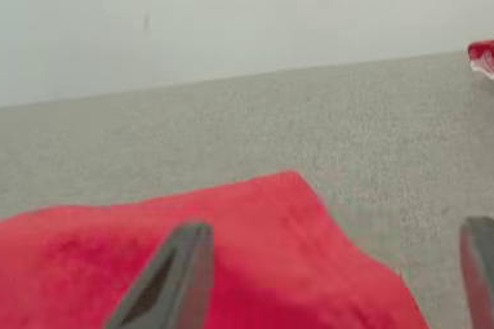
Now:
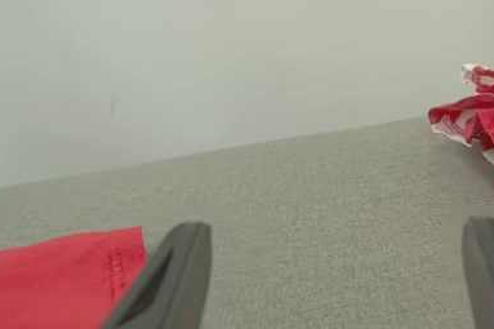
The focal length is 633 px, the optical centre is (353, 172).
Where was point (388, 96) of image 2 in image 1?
[433, 24]
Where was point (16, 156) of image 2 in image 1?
[53, 70]
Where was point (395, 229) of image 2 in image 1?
[419, 173]
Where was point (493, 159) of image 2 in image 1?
out of view
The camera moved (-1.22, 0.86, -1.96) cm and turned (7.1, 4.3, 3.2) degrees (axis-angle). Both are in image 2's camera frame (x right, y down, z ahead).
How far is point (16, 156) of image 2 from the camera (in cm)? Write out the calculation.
Same point in image 1: (53, 70)
Lens distortion: small
With the camera's turn undone = (53, 70) rotated by (-7.1, -4.3, -3.2) degrees = (-7, 166)
Shift in x = -7 − 16 = -23 px
Pixels from centre = -7 − 353 = -360 px
Depth = (focal length × move right − pixels from centre × move ahead) ÷ shift = (633 × (-1.22) − (-360) × (-1.96)) ÷ (-23) = (-772.26 − 705.6) ÷ (-23) = -1477.86 ÷ (-23) = 64.3 cm
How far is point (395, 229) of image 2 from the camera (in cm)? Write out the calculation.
Same point in image 1: (419, 173)
Lens distortion: small
With the camera's turn undone = (419, 173) rotated by (-7.1, -4.3, -3.2) degrees = (374, 249)
Shift in x = 374 − 395 = -21 px
Pixels from centre = 374 − 353 = 21 px
Depth = (focal length × move right − pixels from centre × move ahead) ÷ shift = (633 × (-1.22) − 21 × (-1.96)) ÷ (-21) = (-772.26 − (-41.16)) ÷ (-21) = -731.1 ÷ (-21) = 34.8 cm
